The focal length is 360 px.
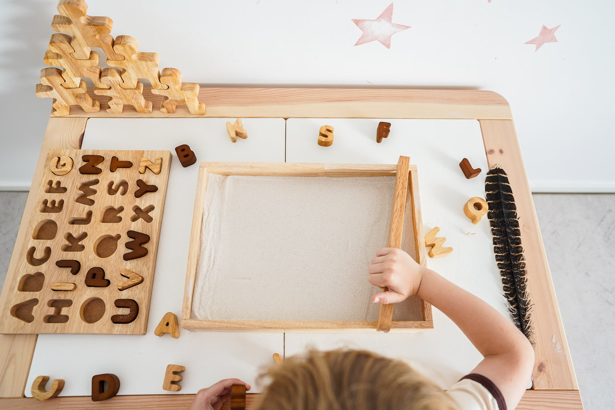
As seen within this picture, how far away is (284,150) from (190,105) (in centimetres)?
24

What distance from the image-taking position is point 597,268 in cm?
136

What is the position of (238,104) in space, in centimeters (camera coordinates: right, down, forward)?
(-17, -24, 86)

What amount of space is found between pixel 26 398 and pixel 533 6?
4.01ft

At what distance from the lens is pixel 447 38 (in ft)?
2.63

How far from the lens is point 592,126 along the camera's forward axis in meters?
1.11

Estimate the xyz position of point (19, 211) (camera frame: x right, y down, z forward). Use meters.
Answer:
(-1.13, 0.02, 1.39)

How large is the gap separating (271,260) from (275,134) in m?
0.31

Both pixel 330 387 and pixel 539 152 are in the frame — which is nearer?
pixel 330 387

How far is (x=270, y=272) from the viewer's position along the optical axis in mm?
675

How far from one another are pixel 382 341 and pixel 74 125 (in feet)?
2.71

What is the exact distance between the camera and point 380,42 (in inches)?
31.8

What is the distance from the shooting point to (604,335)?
126 cm

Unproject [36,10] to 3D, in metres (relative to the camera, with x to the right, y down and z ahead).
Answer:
(-0.55, -0.39, 0.72)

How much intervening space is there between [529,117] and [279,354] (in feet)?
3.24

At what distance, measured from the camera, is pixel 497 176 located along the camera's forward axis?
792mm

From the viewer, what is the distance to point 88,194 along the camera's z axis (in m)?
0.75

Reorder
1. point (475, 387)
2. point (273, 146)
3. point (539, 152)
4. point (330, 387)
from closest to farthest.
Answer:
point (330, 387)
point (475, 387)
point (273, 146)
point (539, 152)

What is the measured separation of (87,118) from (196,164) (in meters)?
0.30

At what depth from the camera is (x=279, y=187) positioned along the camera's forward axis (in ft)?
2.43

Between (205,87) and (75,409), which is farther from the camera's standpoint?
(205,87)

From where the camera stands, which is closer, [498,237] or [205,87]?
[498,237]

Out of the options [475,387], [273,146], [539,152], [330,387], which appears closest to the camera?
[330,387]
